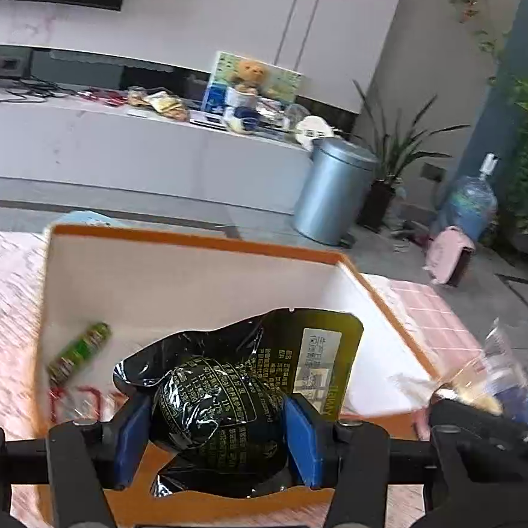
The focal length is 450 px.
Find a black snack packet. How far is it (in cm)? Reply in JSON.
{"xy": [218, 385], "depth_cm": 13.8}
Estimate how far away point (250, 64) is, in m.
1.646
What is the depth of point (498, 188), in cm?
226.6
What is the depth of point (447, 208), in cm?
225.4
